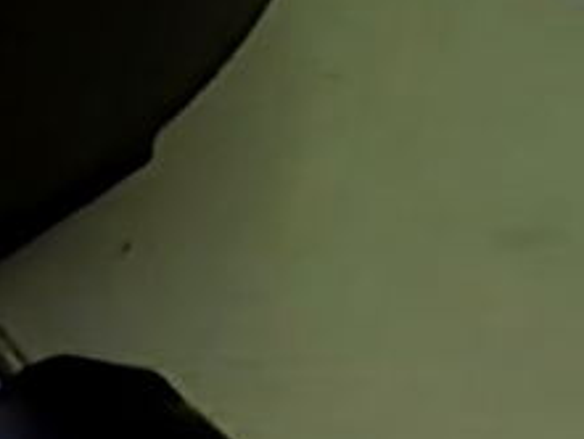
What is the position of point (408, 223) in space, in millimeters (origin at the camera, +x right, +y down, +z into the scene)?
(24, 1, 341)

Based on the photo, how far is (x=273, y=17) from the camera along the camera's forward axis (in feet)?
1.222

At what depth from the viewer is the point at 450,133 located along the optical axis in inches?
14.01

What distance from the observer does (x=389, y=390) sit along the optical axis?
317mm

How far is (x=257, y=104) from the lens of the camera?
1.171 ft

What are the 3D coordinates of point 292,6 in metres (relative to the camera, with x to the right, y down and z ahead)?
(0.000, -0.048, 0.375)

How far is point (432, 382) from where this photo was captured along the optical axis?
318 millimetres

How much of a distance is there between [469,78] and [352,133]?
0.032 meters

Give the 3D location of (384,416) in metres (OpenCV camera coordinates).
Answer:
(0.018, 0.037, 0.313)

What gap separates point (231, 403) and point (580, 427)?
0.218ft

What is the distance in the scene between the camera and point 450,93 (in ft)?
1.193

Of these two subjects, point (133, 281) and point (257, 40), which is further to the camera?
point (257, 40)

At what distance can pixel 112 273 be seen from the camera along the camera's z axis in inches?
12.87

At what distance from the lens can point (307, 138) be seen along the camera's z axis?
352mm

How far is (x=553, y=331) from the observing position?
32.6 centimetres

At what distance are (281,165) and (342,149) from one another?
1.4 centimetres

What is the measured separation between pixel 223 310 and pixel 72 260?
0.104 feet

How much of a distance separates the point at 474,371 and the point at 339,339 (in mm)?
27

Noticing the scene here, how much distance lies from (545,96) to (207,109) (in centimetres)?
7.4
